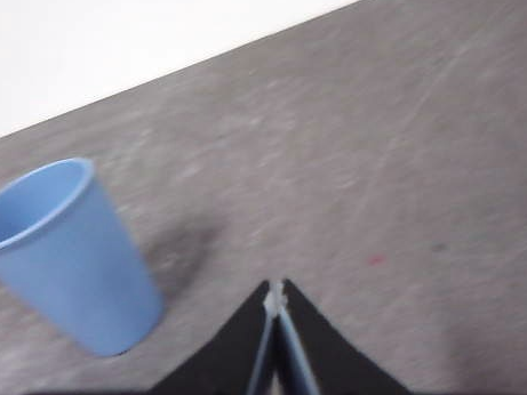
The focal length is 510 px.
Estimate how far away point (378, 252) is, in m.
0.304
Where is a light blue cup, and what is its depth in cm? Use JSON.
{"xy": [50, 235], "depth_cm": 26.4}
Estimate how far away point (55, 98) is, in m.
0.824
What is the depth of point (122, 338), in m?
0.315
